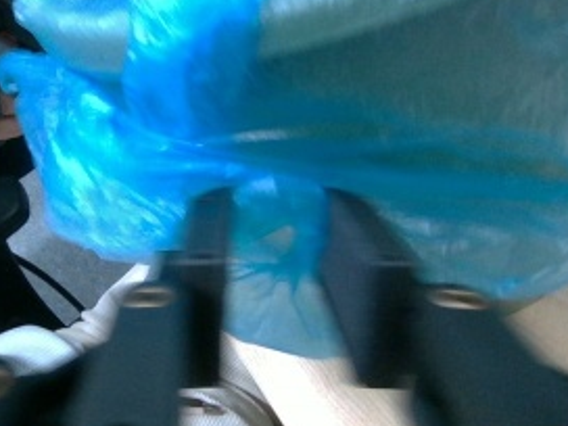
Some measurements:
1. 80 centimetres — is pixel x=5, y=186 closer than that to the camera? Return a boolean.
True
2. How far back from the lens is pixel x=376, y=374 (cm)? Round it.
~8 centimetres
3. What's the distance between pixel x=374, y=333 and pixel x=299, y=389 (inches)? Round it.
~7 inches
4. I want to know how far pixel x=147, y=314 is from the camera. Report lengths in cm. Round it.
~6 centimetres
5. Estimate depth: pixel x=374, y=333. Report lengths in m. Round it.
~0.08 metres
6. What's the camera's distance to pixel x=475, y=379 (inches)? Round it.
~2 inches
